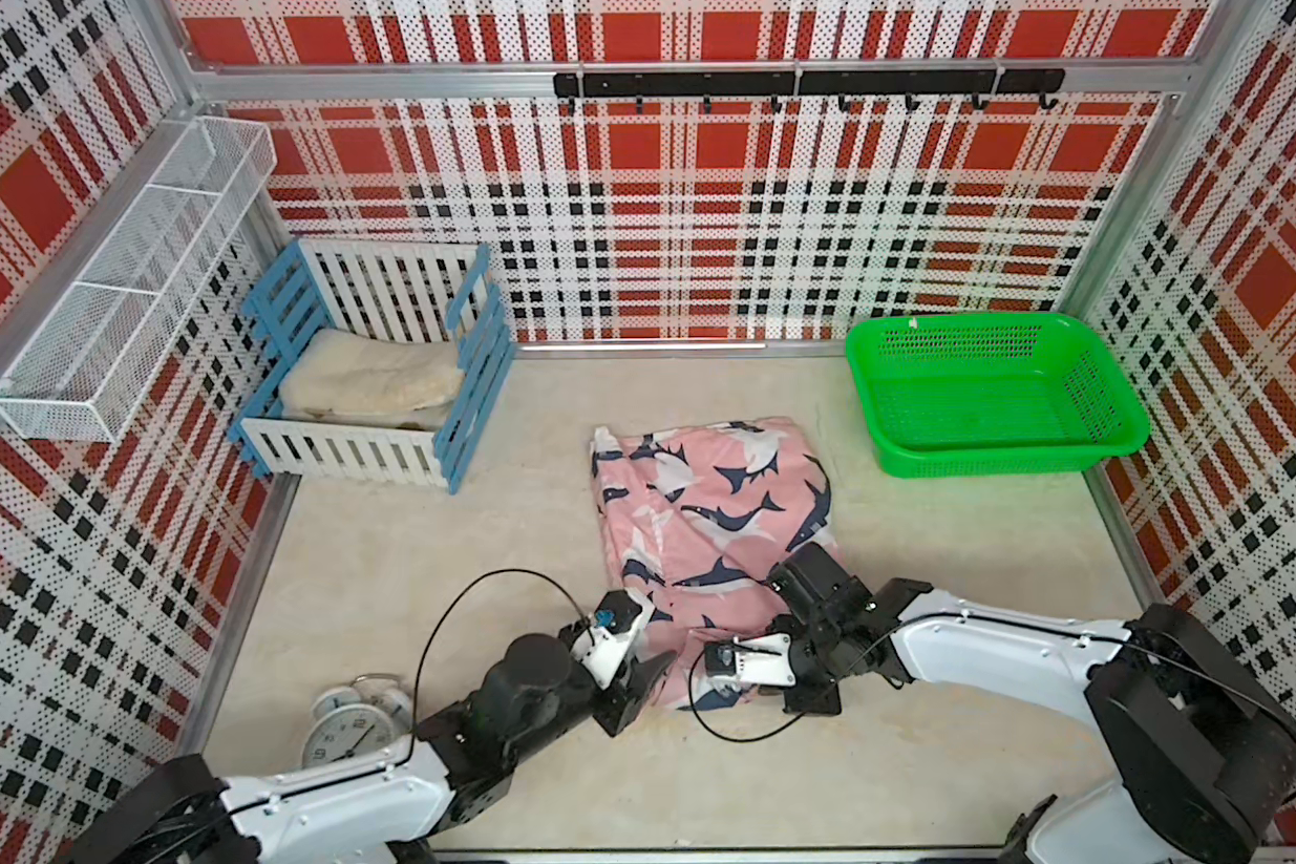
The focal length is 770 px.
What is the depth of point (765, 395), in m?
1.20
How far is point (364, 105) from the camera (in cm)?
96.0
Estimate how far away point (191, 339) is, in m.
0.94
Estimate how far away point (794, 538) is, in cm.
99.5
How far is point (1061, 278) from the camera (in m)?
1.18
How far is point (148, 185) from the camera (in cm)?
80.5
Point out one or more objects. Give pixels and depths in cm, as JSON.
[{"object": "pink shark print shorts", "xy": [697, 522], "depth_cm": 103.2}, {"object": "blue and white slatted crate", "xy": [374, 357], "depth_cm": 117.5}, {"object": "white twin bell alarm clock", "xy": [358, 719], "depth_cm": 83.2}, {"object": "green plastic basket", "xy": [964, 396], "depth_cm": 118.3}, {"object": "beige folded towel", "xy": [335, 374], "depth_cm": 114.0}, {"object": "white wire mesh shelf", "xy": [90, 359], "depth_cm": 70.5}]
